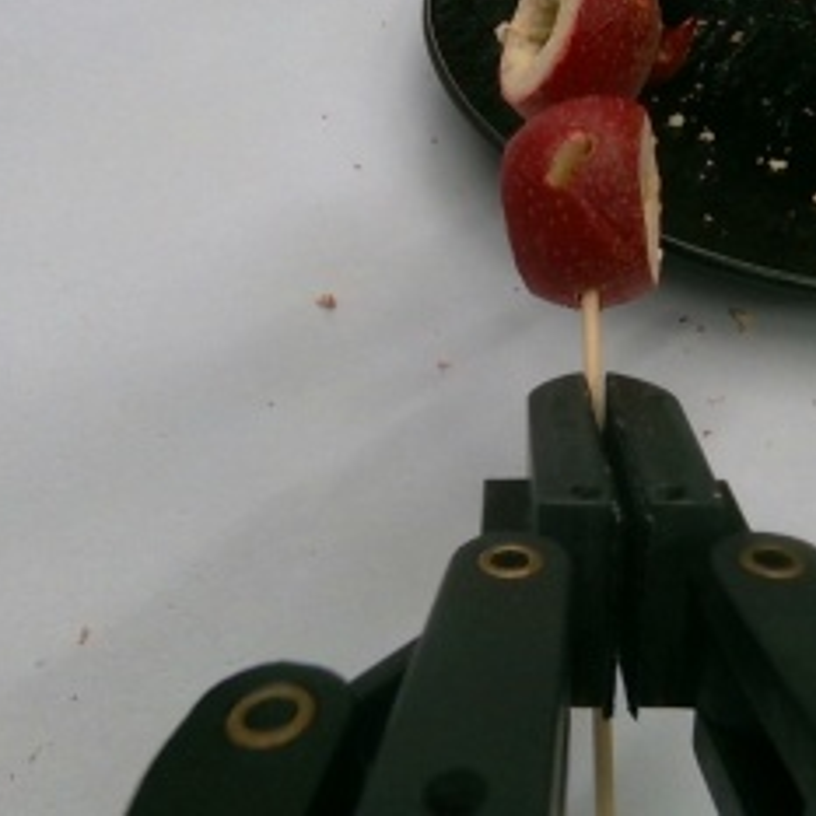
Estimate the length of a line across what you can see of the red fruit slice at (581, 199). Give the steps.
True size ≈ 2.3 cm
Edge pixels: (581, 99), (581, 292)
Size in the image = 292 − 99 = 193 px
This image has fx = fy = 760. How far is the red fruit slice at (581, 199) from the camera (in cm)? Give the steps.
Depth = focal length × true size ÷ size in the image = 760 × 2.3 ÷ 193 = 9.1 cm
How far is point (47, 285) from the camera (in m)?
0.173
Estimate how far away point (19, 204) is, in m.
0.187
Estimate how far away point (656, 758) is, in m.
0.122
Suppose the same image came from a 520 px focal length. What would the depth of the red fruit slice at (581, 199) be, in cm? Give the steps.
Depth = focal length × true size ÷ size in the image = 520 × 2.3 ÷ 193 = 6.2 cm
